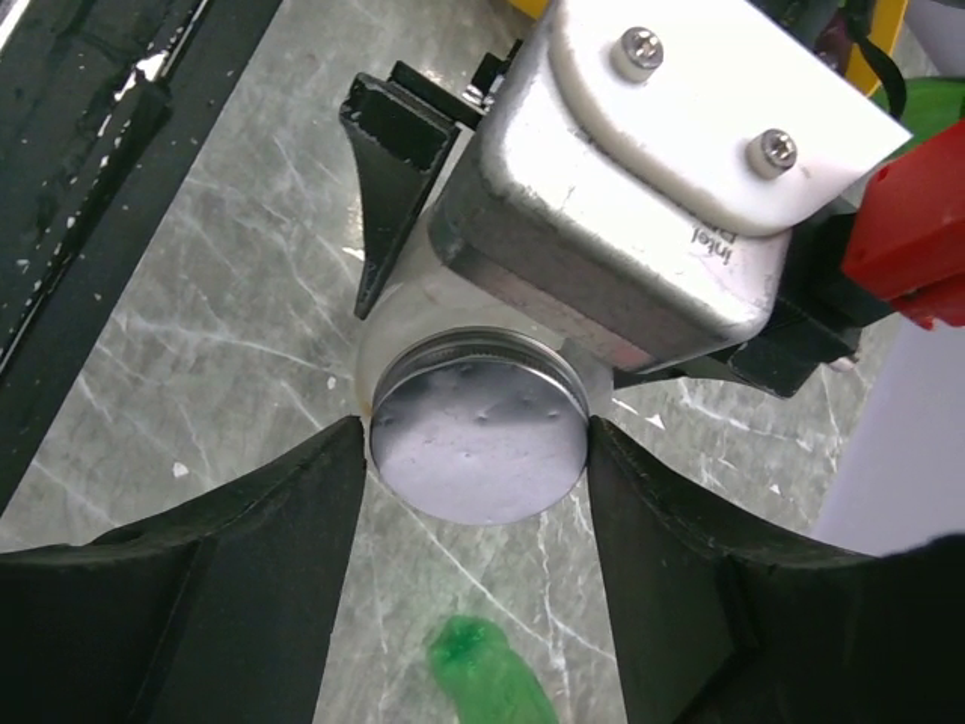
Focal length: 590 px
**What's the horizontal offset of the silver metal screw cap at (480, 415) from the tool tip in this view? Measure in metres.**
right 0.002 m

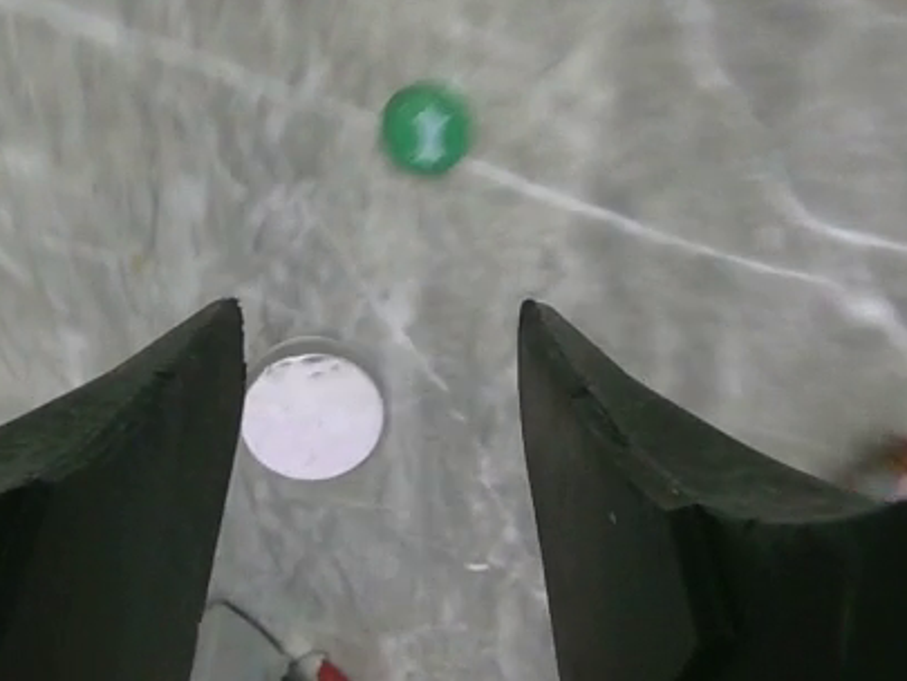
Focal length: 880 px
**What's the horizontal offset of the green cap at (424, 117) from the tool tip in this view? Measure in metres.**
right 0.009 m

